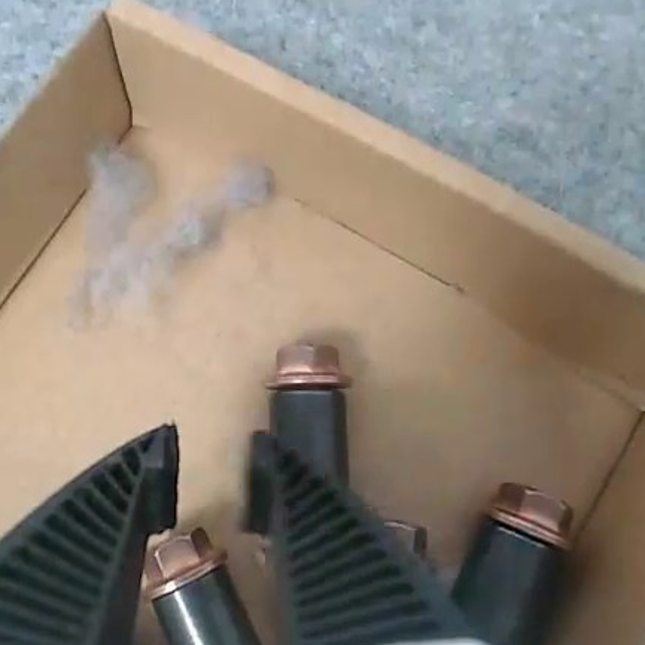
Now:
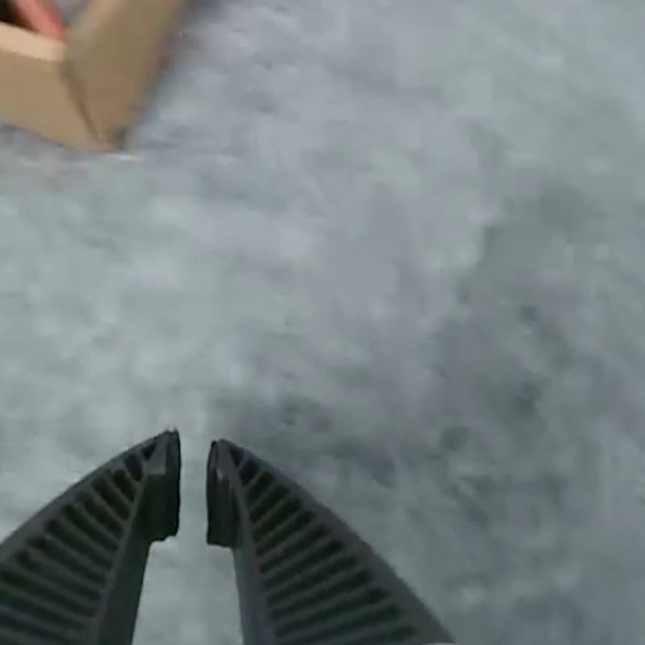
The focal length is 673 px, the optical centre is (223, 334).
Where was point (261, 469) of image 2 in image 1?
on the gripper
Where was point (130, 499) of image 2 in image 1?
on the gripper
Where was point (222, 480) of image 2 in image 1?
on the gripper
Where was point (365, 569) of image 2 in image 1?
on the gripper
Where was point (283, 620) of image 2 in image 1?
on the gripper
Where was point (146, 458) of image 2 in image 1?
on the gripper
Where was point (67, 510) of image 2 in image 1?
on the gripper
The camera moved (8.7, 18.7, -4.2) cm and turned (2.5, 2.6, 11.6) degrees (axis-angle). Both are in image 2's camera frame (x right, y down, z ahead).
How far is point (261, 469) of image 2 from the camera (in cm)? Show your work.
Match in image 1: it moves with the camera, so can't triangulate
Estimated depth ≈ 12.1 cm
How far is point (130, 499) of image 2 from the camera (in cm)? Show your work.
Match in image 1: it moves with the camera, so can't triangulate
Estimated depth ≈ 11.8 cm
